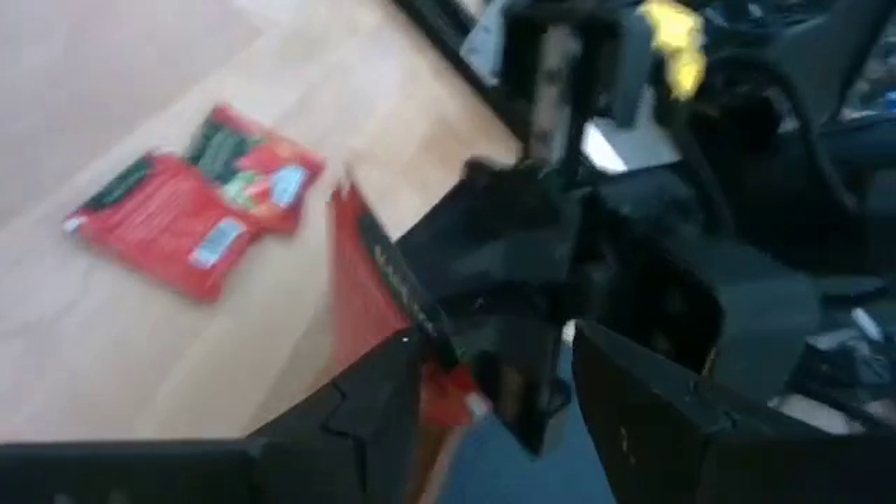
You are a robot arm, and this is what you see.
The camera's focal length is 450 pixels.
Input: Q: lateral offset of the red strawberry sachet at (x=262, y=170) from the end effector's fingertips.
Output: left: 12.9 cm
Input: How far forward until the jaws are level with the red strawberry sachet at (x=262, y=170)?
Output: 18.6 cm
